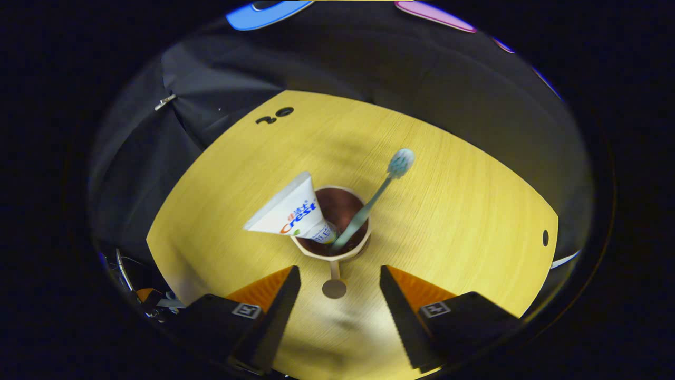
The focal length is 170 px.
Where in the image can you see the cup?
[334,218]

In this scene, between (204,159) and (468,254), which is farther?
(204,159)

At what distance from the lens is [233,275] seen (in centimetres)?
22.4

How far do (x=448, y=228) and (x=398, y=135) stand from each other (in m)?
0.244

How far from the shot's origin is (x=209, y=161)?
0.368 meters

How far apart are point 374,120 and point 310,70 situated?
24.4 centimetres

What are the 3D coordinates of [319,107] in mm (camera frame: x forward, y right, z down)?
(421, -53, -279)

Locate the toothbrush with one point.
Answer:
[377, 192]

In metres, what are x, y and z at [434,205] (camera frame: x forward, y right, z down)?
(0.257, 0.163, 0.019)

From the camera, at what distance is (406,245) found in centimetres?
23.1

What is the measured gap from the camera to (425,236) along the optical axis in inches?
9.21

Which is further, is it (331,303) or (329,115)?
(329,115)

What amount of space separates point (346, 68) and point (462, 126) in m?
0.308

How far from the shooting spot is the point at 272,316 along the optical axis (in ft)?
0.221

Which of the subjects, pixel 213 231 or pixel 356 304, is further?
pixel 213 231

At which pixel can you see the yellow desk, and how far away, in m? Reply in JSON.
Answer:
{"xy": [448, 211], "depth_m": 0.248}

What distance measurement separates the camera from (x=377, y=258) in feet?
0.744

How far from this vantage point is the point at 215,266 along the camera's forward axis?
9.12 inches

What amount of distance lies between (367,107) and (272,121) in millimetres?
264

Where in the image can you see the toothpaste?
(287, 214)

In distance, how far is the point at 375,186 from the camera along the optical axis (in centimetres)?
28.5
